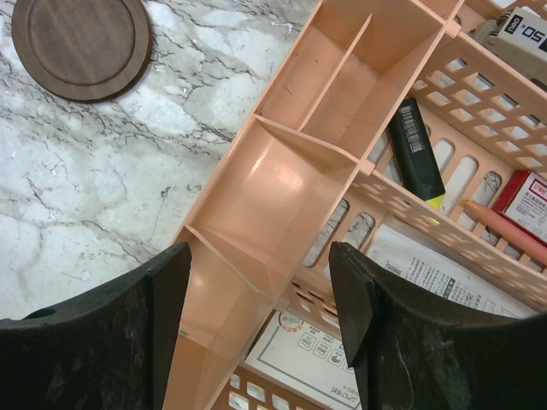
Need the closer of point (357,339) and the orange rack at (291,171) to the camera. Looks like point (357,339).
Judge whether the dark coaster at (80,48) lies more than 4 inches away from the camera. yes
Can you measure the dark coaster at (80,48) to the orange rack at (291,171)? Approximately 6.5 inches.
How do point (351,305) and point (174,41) compare, which is closer to the camera? Point (351,305) is the nearer one.
Tell me the distance between the camera and point (502,55). Looks like 9.0 inches.
Would you say point (105,127) lies more than 5 inches from where the camera is? yes
